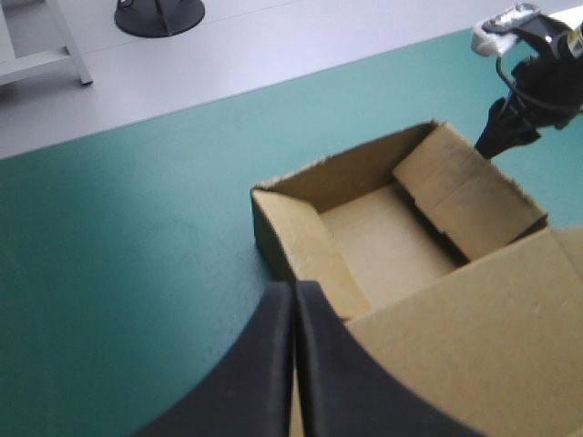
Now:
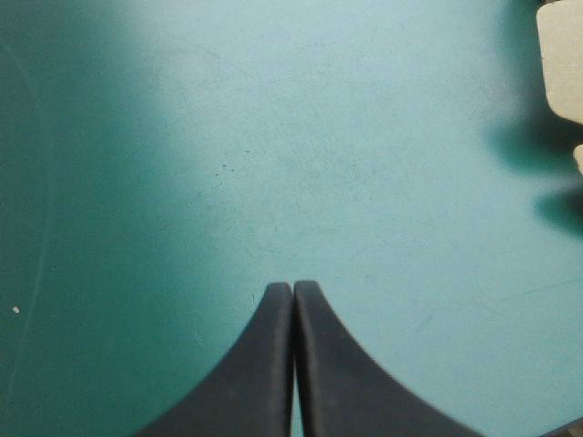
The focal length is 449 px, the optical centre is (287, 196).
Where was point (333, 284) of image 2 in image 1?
out of view
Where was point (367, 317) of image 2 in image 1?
out of view
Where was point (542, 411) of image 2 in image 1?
out of view
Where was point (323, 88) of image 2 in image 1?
hidden
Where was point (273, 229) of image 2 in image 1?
hidden
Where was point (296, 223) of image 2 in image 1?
hidden
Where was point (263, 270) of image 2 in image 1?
out of view
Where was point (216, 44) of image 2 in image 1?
[191, 216]
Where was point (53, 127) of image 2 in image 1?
[43, 323]
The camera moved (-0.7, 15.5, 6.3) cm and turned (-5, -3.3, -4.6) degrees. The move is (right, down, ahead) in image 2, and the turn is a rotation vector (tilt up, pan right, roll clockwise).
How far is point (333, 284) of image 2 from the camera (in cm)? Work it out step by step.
In image 1: out of view, so can't triangulate
Depth ~ 39.3 cm
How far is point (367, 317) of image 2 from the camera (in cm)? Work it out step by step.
In image 1: out of view, so can't triangulate
Depth ~ 37.8 cm
